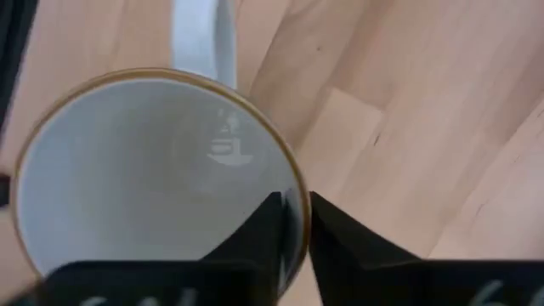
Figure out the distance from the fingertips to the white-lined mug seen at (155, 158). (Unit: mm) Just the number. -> 69
